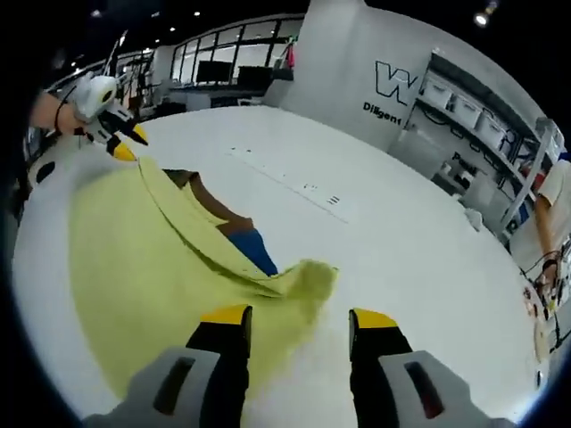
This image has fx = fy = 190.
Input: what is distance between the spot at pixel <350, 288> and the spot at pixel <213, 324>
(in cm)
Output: Approx. 13.9 centimetres
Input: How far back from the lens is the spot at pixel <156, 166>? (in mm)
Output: Approx. 240 millimetres
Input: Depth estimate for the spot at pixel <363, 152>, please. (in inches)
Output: Approx. 22.8 inches
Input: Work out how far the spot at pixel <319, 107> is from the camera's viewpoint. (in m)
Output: Approx. 2.138 metres
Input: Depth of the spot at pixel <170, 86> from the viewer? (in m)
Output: Approx. 1.770 metres
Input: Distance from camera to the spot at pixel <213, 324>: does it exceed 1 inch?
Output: Yes
